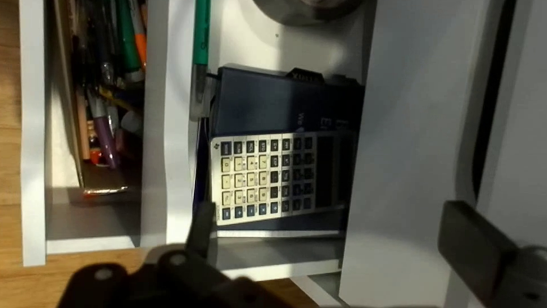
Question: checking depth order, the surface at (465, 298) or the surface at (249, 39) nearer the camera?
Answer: The surface at (465, 298)

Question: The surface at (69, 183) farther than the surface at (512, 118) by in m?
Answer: 0.252 m

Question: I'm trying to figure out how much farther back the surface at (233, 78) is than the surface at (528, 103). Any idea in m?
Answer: 0.146 m

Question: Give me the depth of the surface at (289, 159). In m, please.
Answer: 0.342 m

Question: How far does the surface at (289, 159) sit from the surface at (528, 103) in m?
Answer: 0.189 m

